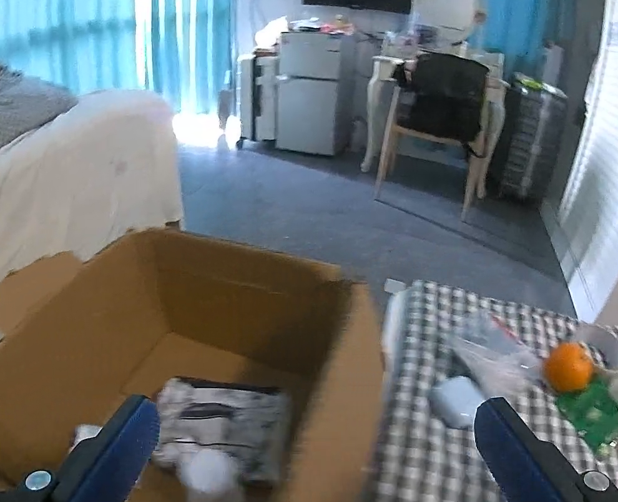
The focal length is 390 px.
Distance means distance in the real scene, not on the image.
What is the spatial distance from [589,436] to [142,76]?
3679 millimetres

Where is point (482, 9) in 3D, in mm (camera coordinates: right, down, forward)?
(1038, -1509, 1841)

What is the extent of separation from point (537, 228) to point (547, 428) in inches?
73.56

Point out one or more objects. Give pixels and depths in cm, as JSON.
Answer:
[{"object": "striped folded cloth", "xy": [231, 424], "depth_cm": 29.4}, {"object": "open cardboard box", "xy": [269, 287], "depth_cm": 35.6}, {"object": "chair", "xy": [437, 112], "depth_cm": 154.9}]

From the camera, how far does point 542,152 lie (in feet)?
6.063

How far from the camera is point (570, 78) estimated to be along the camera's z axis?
5.906 ft

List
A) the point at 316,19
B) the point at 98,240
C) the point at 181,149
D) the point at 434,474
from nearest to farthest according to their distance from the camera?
1. the point at 434,474
2. the point at 98,240
3. the point at 316,19
4. the point at 181,149

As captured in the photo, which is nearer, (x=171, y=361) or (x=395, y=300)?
(x=171, y=361)

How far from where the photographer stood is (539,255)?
5.259ft

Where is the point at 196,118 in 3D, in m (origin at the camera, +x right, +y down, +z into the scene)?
(-0.960, -1.152, 3.093)

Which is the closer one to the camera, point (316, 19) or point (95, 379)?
point (95, 379)

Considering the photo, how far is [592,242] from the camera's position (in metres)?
1.243

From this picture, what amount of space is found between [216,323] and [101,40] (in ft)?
10.169

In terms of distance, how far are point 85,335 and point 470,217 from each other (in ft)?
6.129

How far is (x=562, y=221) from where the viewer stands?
5.339 ft

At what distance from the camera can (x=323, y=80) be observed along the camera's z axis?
2177 mm

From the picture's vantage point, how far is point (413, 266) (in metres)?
1.453

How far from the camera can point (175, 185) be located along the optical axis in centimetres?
143.1
